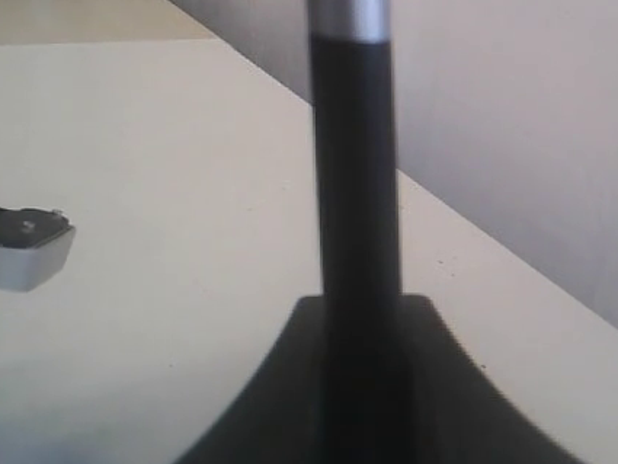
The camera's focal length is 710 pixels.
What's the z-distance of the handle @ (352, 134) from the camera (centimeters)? 8.4 cm
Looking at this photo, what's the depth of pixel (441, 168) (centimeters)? 88.6 cm
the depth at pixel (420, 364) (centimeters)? 9.8 cm
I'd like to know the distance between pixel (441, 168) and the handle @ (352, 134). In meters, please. 0.821 m
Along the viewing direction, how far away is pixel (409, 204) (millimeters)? 726 mm
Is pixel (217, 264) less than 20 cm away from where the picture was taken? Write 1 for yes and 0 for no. 0
